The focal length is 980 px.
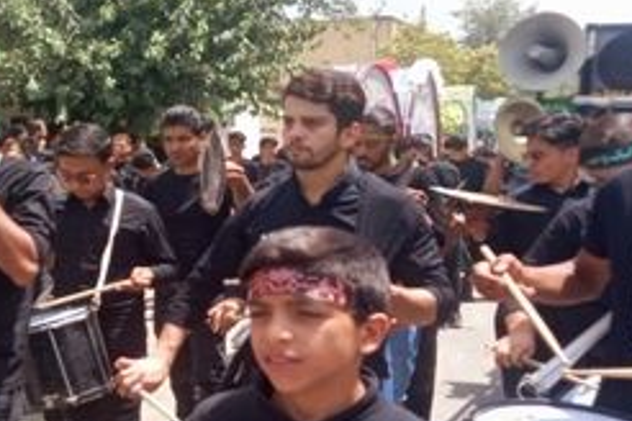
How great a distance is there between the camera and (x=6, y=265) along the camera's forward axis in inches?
122

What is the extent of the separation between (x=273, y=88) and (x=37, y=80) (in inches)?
189

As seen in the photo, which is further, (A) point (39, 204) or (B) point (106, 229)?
(B) point (106, 229)

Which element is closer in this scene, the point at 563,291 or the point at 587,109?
the point at 563,291

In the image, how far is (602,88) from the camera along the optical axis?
12.1 metres

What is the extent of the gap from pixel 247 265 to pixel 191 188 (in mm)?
4097

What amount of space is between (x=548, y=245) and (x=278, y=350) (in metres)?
2.32

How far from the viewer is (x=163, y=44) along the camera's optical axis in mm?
13881

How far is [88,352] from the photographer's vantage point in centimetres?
443

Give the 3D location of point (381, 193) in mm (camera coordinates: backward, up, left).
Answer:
(-3419, 53, -212)

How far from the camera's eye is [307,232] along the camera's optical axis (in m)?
2.00

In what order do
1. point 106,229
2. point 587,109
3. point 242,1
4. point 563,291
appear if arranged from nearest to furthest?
1. point 563,291
2. point 106,229
3. point 587,109
4. point 242,1

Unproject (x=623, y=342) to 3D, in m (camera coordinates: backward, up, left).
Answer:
(-2.81, -0.36, -0.82)

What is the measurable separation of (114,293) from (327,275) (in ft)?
11.3

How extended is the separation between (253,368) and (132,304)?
2.08 m

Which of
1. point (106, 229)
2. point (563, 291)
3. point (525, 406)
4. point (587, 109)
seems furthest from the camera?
point (587, 109)

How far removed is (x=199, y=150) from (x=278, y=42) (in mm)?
10368

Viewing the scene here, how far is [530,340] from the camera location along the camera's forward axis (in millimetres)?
3780

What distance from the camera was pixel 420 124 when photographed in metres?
18.9

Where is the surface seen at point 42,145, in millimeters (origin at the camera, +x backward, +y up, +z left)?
(-12411, 856, 3523)

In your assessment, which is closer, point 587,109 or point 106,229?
point 106,229

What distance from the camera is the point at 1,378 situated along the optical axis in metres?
3.28

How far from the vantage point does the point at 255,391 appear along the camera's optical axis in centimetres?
203
